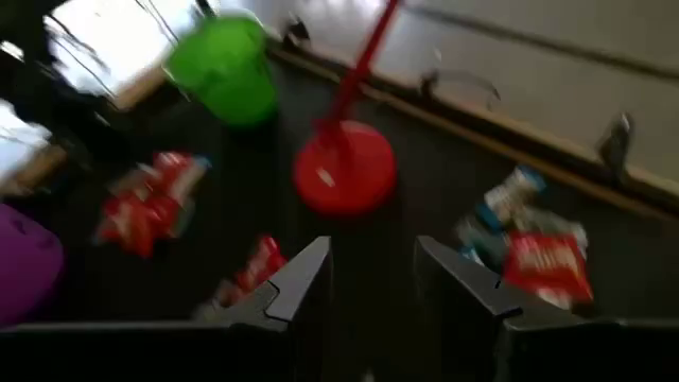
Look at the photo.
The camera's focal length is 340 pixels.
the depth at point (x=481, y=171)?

Roughly 467 mm.

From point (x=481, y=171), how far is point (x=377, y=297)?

Around 220 mm.

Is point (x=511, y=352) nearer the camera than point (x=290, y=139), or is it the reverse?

Looks like point (x=511, y=352).

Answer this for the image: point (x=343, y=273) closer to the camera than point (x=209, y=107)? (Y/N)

Y

